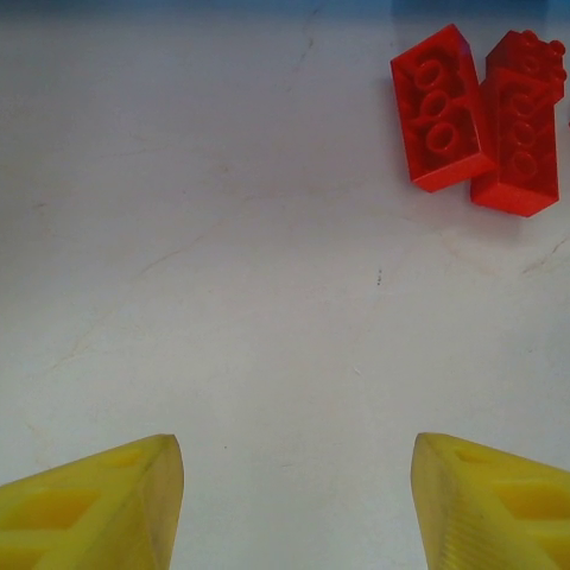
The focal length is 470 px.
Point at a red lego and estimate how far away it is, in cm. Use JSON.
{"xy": [445, 127], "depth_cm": 19.8}
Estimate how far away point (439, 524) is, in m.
0.078
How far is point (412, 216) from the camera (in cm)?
21.0
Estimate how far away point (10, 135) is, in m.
0.175
